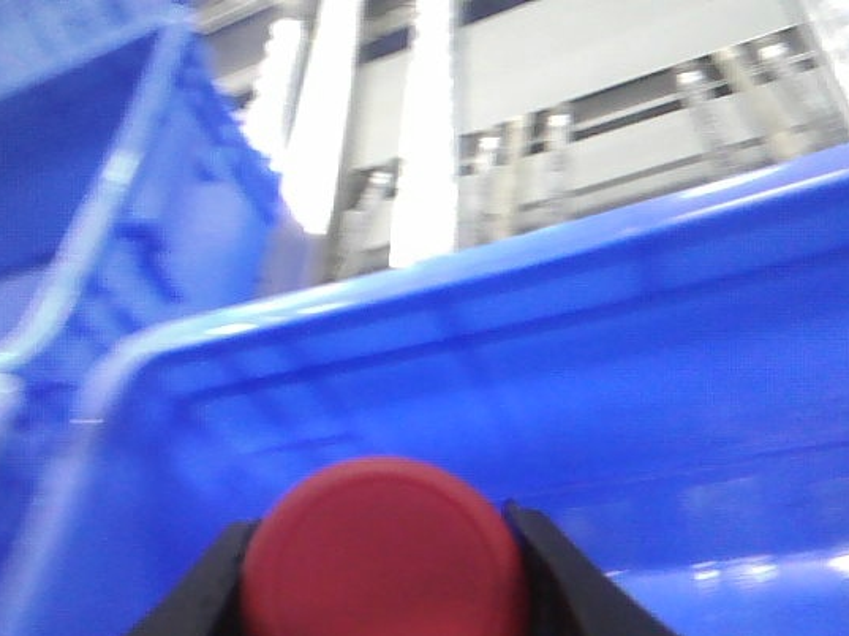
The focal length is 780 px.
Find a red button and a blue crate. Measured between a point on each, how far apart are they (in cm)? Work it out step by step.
Red button: pixel (384, 592), depth: about 9.8 cm
Blue crate: pixel (652, 372), depth: about 30.3 cm
Difference across the image: about 11.1 cm
Depth difference = 30.3 - 9.8 = 20.5 cm
Total distance = sqrt(difference across the image^2 + depth difference^2) = sqrt(11.1^2 + 20.5^2) = 23.3 cm
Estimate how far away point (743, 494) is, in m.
0.35
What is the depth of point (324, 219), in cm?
58.7
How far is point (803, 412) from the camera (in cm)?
31.6
